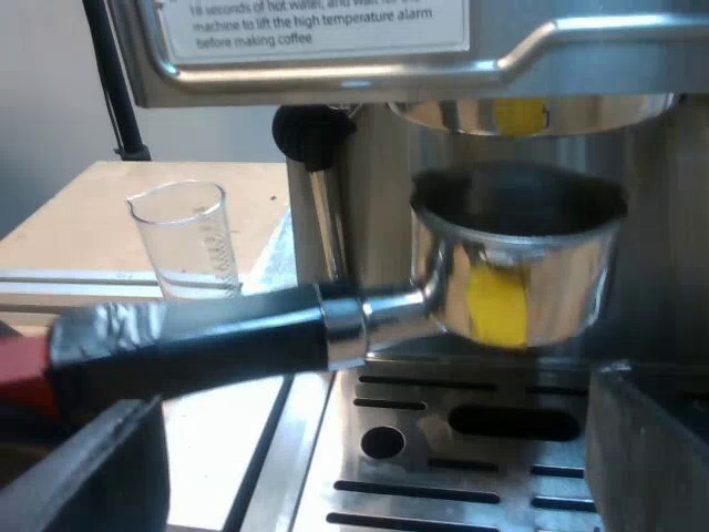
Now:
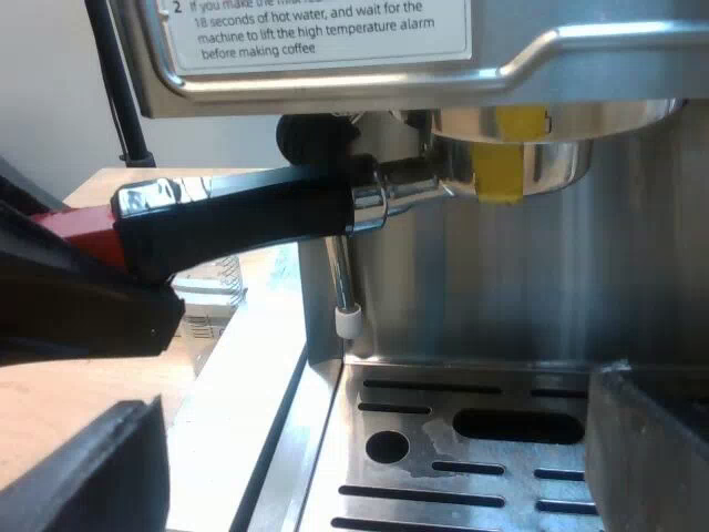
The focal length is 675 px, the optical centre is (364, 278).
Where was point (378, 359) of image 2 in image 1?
[373, 355]
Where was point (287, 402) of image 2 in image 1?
[282, 397]
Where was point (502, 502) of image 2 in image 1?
[497, 498]
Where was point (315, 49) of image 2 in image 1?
[311, 39]
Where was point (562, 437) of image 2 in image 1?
[558, 434]
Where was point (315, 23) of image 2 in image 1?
[311, 13]
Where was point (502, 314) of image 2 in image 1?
hidden
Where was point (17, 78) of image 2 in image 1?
[14, 71]
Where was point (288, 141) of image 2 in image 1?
[284, 135]
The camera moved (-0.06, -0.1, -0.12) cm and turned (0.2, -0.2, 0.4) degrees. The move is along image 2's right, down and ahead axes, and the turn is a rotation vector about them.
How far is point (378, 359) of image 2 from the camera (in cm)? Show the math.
Same point in image 1: (373, 355)
Lens distortion: small
Corrected for the turn = (373, 355) rotated by (-0.2, 0.2, -0.4) degrees = (376, 357)
Parallax in x = 376 - 378 = -2 px, too small to triangulate
Depth by eye ≈ 34.3 cm
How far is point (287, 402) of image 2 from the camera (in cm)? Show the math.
Same point in image 1: (282, 397)
Lens distortion: small
Corrected for the turn = (282, 397) rotated by (-0.2, 0.2, -0.4) degrees = (285, 400)
Parallax in x = 285 - 287 = -2 px, too small to triangulate
Depth by eye ≈ 33.5 cm
